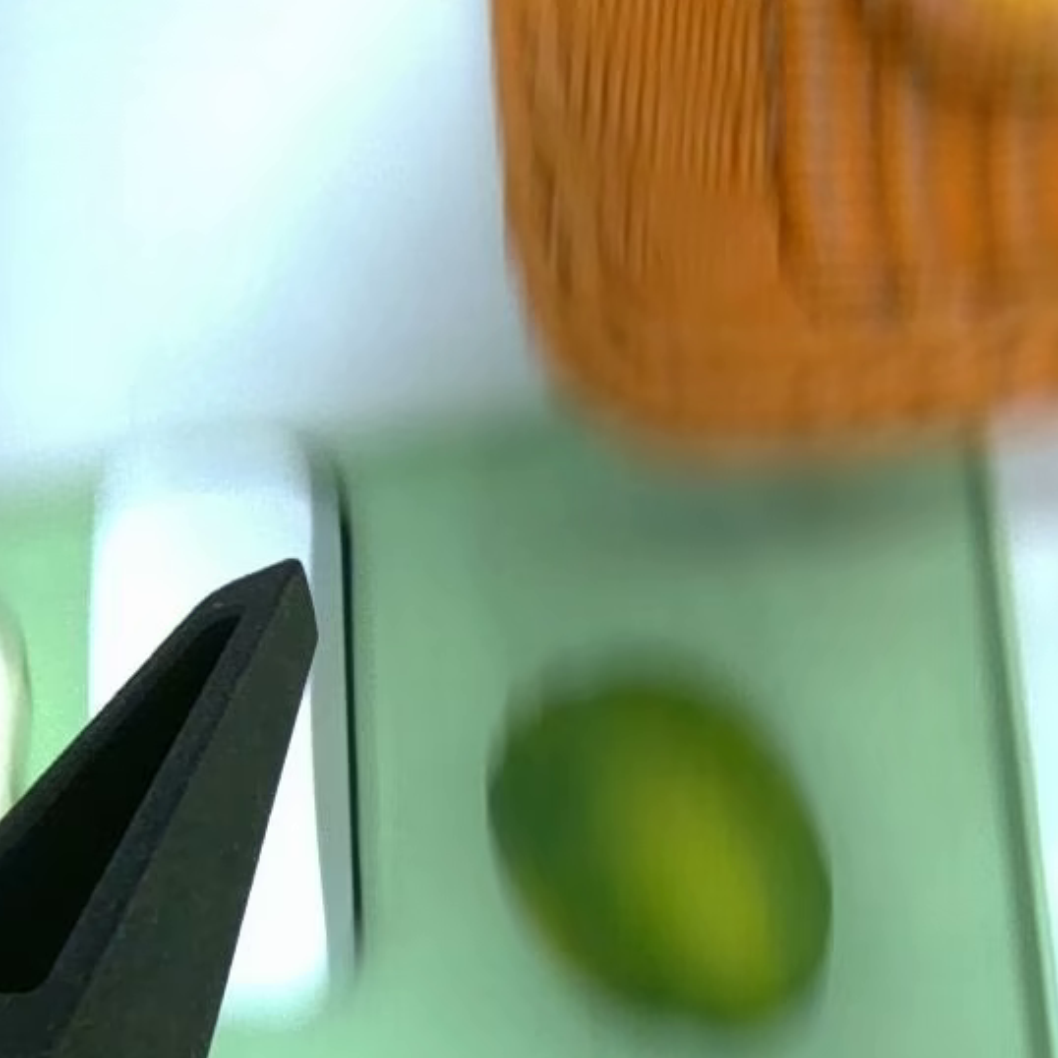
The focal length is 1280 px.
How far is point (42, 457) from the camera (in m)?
0.361
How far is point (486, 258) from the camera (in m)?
0.332
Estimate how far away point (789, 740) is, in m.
0.303
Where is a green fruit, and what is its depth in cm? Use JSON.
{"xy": [655, 836], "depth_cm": 24.9}
